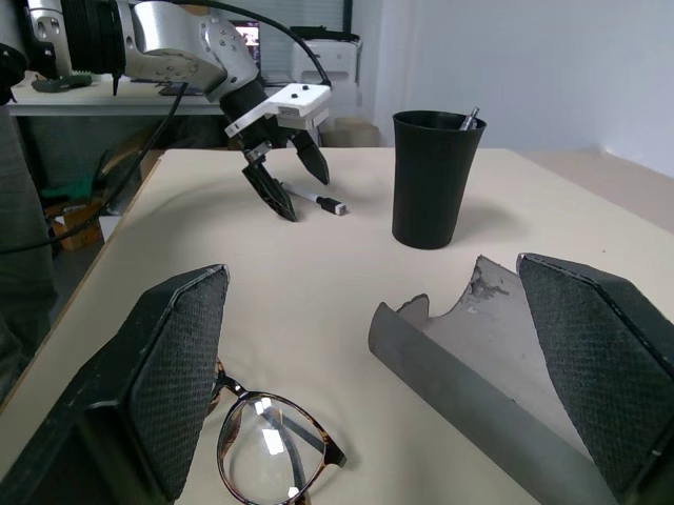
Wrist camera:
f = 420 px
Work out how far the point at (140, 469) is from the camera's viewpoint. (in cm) 6.1 cm
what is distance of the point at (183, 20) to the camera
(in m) 0.347 m
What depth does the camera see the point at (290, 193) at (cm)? 50.3 cm
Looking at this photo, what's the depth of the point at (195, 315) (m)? 0.079 m
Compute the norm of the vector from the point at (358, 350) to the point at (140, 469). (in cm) 21.8 cm
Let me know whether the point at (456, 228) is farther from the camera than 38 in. no
